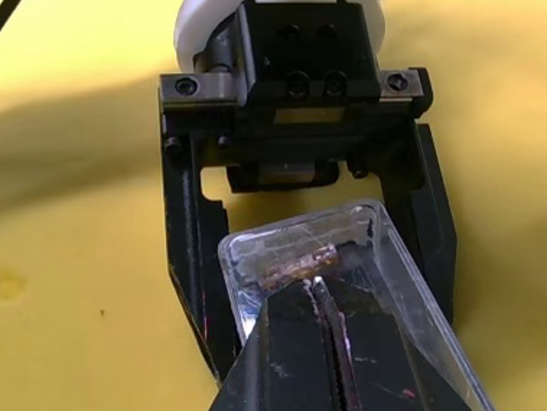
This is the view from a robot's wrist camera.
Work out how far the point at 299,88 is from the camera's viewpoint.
roughly 14.3 cm
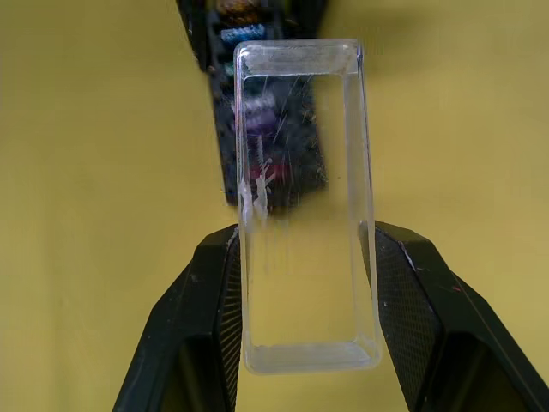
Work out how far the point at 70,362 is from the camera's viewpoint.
roughly 16.0 cm
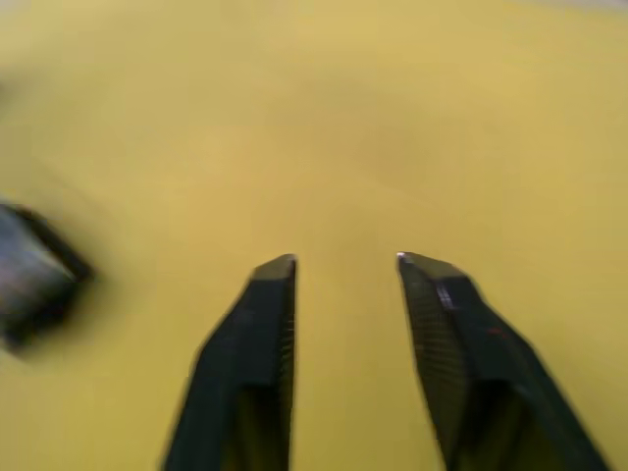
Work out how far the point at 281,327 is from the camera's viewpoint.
roughly 6.7 cm
